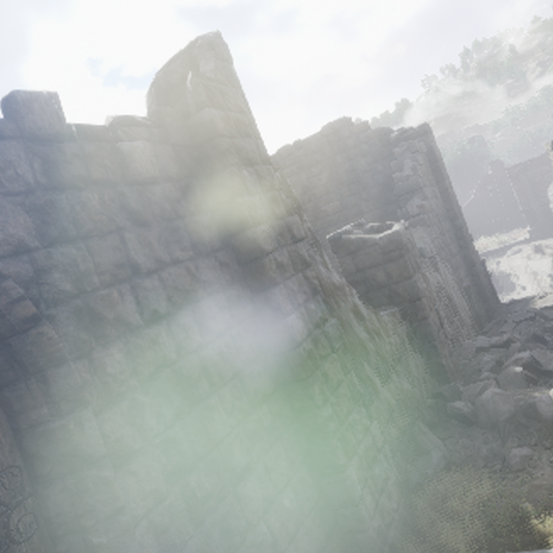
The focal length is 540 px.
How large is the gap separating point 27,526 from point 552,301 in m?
19.0

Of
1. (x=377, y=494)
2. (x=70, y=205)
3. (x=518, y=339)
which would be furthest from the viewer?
(x=518, y=339)

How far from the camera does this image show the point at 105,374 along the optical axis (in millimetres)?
3981

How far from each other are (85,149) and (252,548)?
3.77 meters

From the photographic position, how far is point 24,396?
3582 mm

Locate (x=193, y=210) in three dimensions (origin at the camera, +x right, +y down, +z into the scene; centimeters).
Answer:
(-90, -71, 569)

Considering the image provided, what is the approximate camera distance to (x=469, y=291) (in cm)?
1818

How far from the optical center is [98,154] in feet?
15.1

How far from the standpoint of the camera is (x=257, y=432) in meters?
5.45

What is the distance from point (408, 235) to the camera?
1174cm

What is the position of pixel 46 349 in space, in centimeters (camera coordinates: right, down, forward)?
(-157, 49, 360)

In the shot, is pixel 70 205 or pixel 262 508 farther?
pixel 262 508

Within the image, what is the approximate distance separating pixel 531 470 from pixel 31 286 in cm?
718

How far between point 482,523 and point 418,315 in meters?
4.71

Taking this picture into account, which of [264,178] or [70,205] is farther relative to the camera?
[264,178]

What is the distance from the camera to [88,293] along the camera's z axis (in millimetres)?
4061

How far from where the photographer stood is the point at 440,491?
25.1 ft

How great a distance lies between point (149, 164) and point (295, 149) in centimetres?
1731

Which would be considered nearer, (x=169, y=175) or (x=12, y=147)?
(x=12, y=147)

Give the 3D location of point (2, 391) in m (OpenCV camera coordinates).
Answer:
(-1.85, 0.77, 3.56)

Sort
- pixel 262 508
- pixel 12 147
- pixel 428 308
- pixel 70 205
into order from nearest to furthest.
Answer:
1. pixel 12 147
2. pixel 70 205
3. pixel 262 508
4. pixel 428 308

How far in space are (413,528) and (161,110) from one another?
235 inches

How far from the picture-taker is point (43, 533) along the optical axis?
11.7ft
